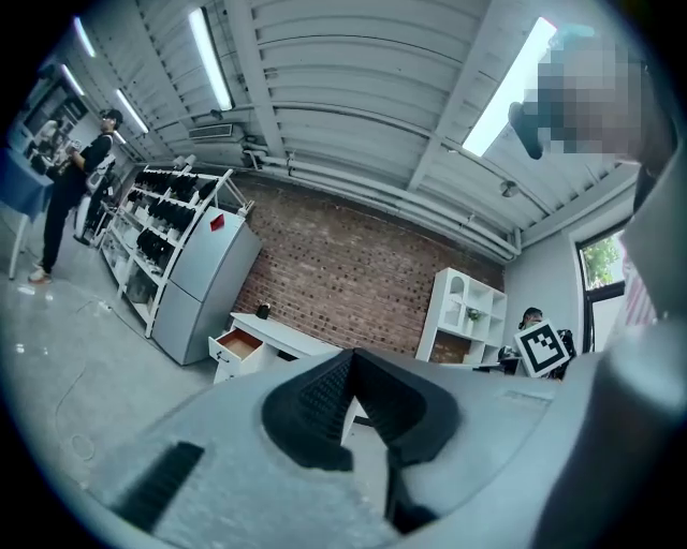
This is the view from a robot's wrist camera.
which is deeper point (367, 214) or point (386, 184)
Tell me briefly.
Between point (367, 214) and point (386, 184), the greater distance from the camera belongs to point (367, 214).
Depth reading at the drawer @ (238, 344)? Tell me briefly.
In this image, the depth of the drawer @ (238, 344) is roughly 1.10 meters.
